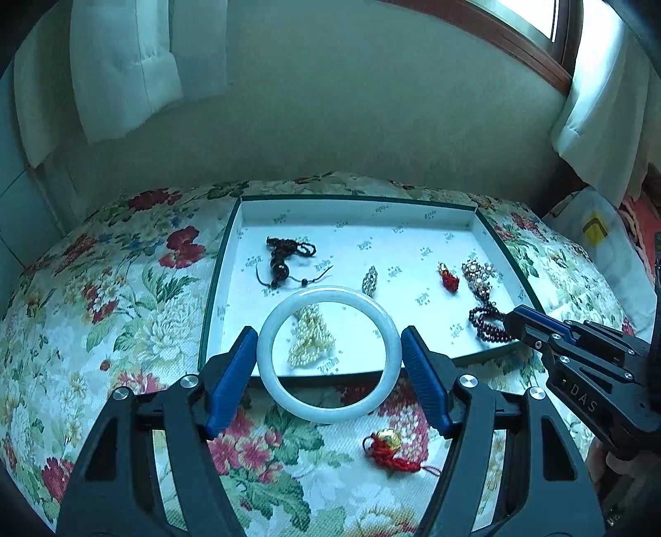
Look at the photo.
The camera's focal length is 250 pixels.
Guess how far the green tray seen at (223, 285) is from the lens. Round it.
9 inches
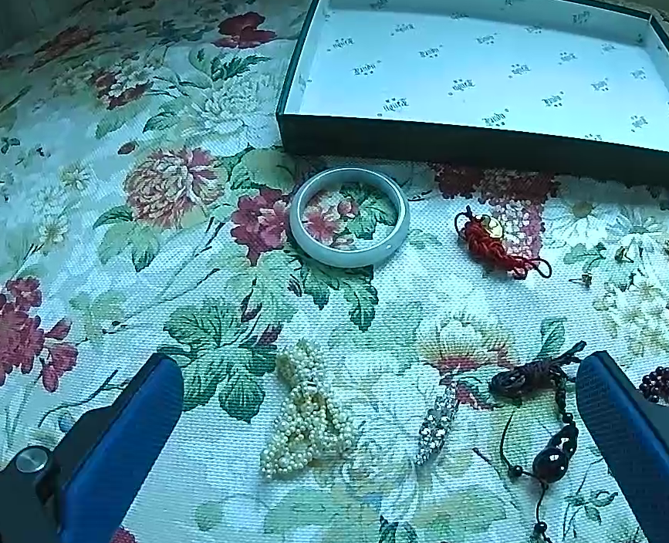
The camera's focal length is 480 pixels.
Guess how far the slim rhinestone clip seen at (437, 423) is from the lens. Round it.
8 inches
